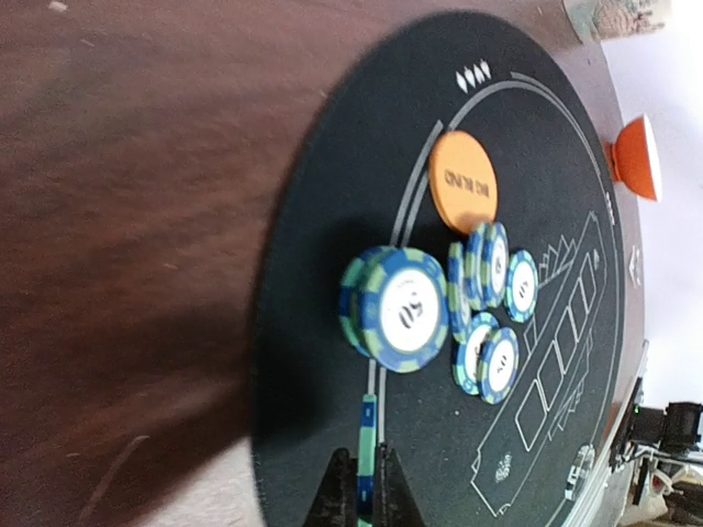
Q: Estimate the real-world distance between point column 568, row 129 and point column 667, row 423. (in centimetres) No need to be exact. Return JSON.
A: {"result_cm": 52}
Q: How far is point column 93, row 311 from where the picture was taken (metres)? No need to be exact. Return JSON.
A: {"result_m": 0.08}
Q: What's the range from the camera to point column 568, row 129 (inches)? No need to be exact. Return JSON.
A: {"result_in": 11}
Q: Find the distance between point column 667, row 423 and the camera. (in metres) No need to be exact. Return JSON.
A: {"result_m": 0.43}
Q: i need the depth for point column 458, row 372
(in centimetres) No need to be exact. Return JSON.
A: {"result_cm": 16}
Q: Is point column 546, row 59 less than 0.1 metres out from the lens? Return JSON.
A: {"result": false}
